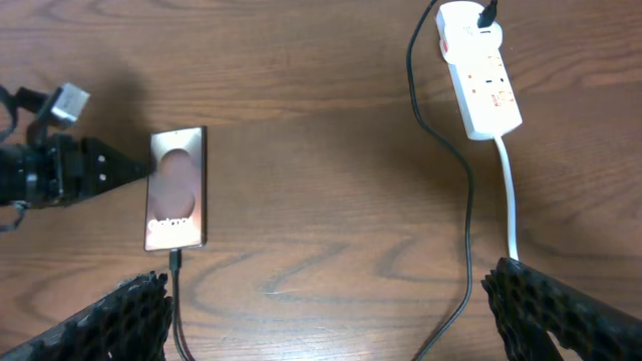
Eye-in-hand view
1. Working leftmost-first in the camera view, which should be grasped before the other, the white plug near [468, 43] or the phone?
The phone
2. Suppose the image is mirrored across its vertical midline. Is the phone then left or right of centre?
Right
